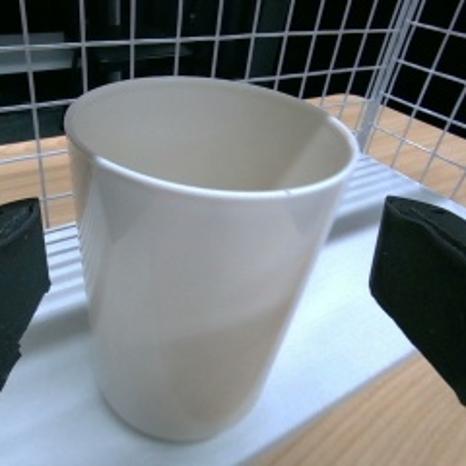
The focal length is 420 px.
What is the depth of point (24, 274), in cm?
8.9
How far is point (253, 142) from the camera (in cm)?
14.0
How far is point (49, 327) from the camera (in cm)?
19.0
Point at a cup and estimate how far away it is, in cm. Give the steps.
Location: (212, 162)
Edge pixels: (110, 405), (231, 81)
Apparent span = sqrt((231 - 110)^2 + (405 - 81)^2) = 346 px
Physical span: about 12.0 cm
Depth = focal length * physical span / apparent span = 420 * 12.0 / 346 = 14.6 cm
